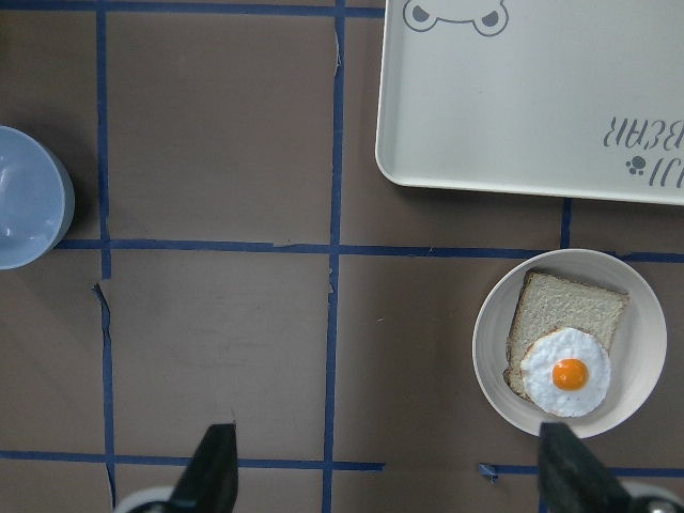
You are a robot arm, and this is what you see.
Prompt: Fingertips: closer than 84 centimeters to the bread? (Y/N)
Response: Y

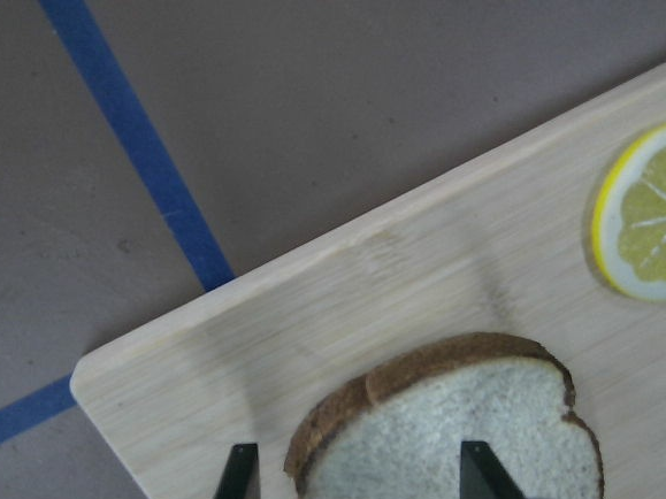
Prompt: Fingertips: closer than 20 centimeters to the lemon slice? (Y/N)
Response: Y

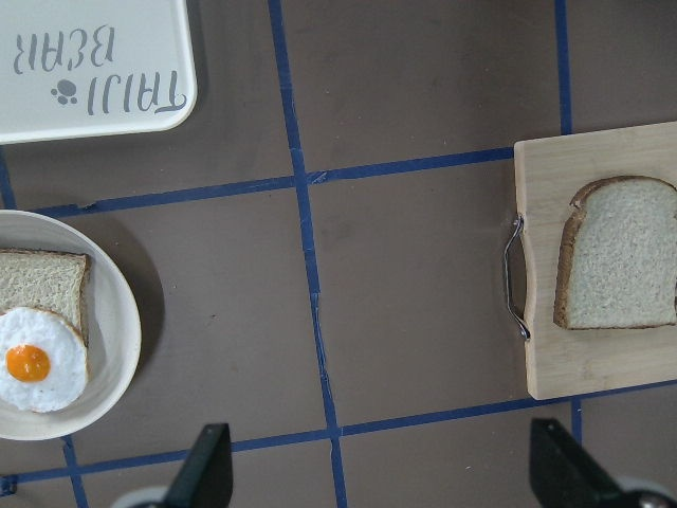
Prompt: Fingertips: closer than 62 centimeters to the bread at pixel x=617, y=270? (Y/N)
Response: Y

